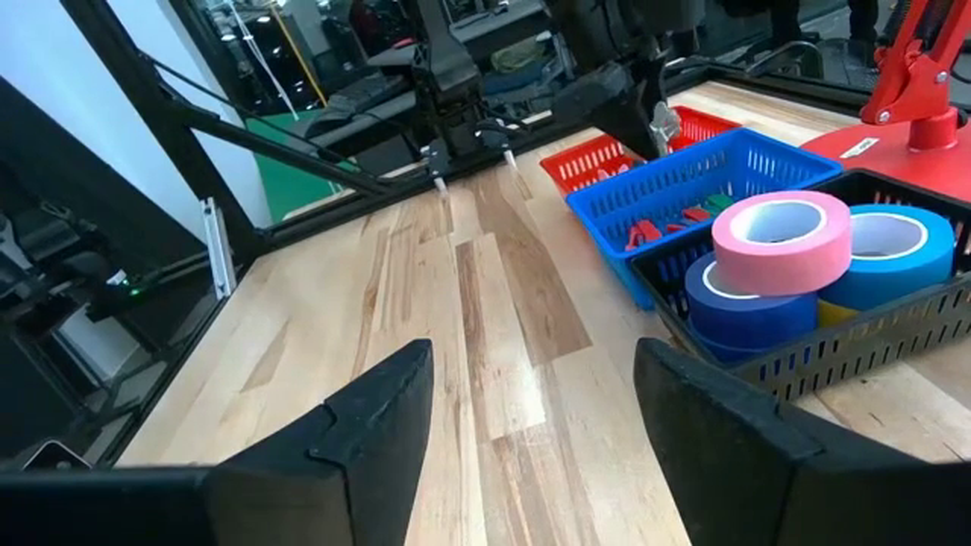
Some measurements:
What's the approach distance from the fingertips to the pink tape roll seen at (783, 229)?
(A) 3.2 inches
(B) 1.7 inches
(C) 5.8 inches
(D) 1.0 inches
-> C
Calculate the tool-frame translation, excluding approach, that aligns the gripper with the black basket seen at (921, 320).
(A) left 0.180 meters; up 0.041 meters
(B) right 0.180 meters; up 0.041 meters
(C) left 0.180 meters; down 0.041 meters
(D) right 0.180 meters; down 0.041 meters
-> D
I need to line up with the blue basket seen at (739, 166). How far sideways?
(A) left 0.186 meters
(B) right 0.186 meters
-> B
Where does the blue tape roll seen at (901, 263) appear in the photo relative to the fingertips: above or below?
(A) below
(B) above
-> B
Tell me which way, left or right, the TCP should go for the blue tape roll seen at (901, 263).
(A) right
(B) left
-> A
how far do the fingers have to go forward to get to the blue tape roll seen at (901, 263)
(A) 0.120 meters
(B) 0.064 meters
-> A
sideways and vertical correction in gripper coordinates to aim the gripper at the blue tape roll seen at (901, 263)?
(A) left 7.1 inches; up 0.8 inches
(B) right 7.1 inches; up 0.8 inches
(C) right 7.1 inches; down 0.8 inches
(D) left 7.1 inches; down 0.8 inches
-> C
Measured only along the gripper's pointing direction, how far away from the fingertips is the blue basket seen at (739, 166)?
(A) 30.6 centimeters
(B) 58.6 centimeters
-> A
